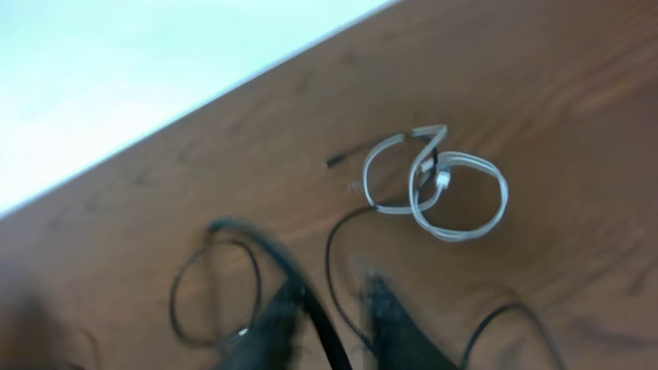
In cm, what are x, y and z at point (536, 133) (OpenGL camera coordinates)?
(23.8, 5.7, -37.5)

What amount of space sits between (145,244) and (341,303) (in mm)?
328

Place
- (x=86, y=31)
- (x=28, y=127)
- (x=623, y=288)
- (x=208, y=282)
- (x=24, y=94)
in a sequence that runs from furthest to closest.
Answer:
(x=28, y=127) → (x=24, y=94) → (x=86, y=31) → (x=208, y=282) → (x=623, y=288)

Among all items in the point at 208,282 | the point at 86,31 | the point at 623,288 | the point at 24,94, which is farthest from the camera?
the point at 24,94

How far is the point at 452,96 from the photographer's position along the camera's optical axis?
436 millimetres

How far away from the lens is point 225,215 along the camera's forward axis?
478 millimetres

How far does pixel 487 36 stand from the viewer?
0.461 m

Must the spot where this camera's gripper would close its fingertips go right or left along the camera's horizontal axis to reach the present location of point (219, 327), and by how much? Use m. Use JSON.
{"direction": "left", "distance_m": 0.128}

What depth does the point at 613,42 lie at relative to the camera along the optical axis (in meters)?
0.393

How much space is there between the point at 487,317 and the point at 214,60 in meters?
0.532

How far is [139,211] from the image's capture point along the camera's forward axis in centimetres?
54.5

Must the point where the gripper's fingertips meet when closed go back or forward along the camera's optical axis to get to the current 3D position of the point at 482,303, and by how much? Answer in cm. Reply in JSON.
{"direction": "forward", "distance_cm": 22.2}

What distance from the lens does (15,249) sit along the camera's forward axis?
0.616 m

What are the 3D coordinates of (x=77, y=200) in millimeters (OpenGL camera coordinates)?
(-465, -32, -618)

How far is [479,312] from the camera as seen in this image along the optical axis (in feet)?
1.031

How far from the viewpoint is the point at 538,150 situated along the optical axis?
14.35 inches

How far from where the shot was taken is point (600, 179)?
33.0 cm

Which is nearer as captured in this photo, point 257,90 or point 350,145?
point 350,145

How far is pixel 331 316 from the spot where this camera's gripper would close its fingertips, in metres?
0.288

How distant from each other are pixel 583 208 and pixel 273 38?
1.600 feet

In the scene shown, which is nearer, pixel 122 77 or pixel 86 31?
pixel 86 31

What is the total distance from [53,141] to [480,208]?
69.4 cm

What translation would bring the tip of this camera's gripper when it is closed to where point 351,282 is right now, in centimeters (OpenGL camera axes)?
(2.8, -7.5, -27.6)

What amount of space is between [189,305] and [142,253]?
13.4cm

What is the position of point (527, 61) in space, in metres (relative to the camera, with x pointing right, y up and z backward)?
(0.257, 0.156, -0.421)

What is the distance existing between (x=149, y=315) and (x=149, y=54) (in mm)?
386
